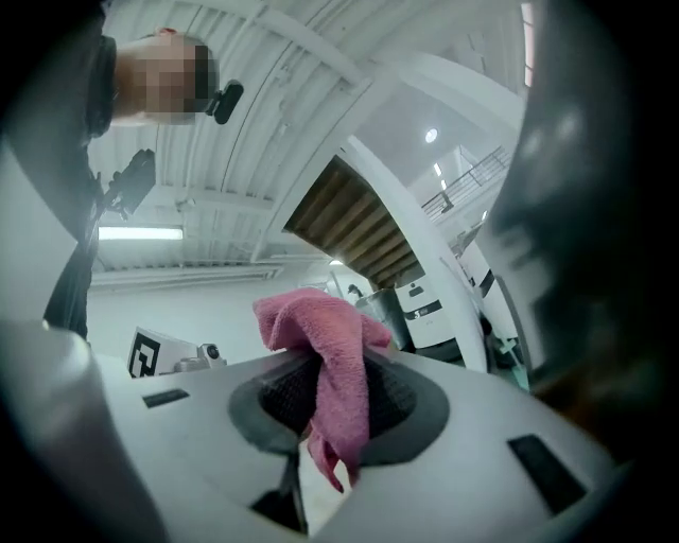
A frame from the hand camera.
<question>What's the distance from my viewpoint to the spot at (361, 259)?
(1) 4.38 metres (2) 6.55 metres (3) 9.80 metres (4) 2.93 metres</question>
<answer>4</answer>
<question>Estimate depth: the spot at (283, 168).
(1) 1.66 metres (2) 2.94 metres</question>
<answer>1</answer>
<question>Is the gap between the camera and the spot at (389, 327) smaller than 3 metres?
(1) Yes (2) No</question>
<answer>1</answer>
<question>Give the depth of the spot at (292, 178) relative to the camera.
(1) 0.75 metres (2) 1.62 metres (3) 0.16 metres (4) 0.34 metres</question>
<answer>2</answer>
<question>which one closer to camera, the spot at (254, 128) or the spot at (286, 322)?
(1) the spot at (254, 128) (2) the spot at (286, 322)</question>
<answer>2</answer>
<question>What depth would a depth sensor at the camera report for the spot at (352, 129)?
(1) 2.90 metres (2) 1.27 metres (3) 1.92 metres</question>
<answer>2</answer>
<question>Can you measure the spot at (361, 259) to the spot at (286, 322)?
(1) 2.89 metres (2) 4.18 metres</question>
<answer>1</answer>
